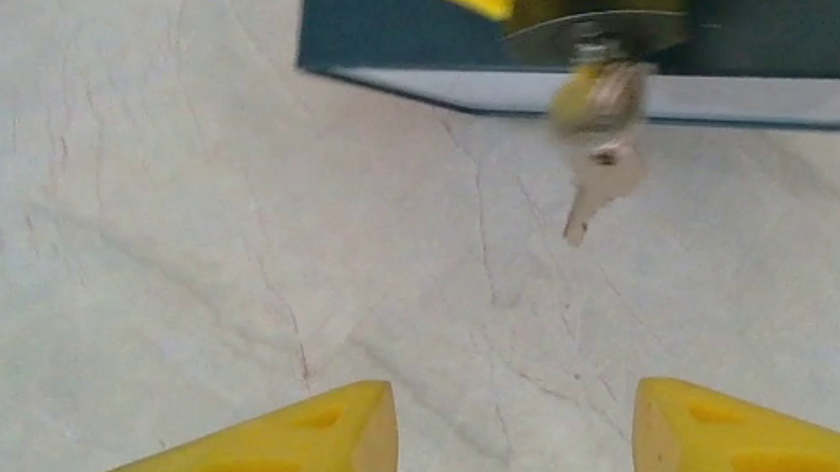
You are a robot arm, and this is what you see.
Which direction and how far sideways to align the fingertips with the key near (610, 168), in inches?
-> Right 0.7 inches.
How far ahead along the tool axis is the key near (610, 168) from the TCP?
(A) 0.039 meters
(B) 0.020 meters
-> (A) 0.039 meters
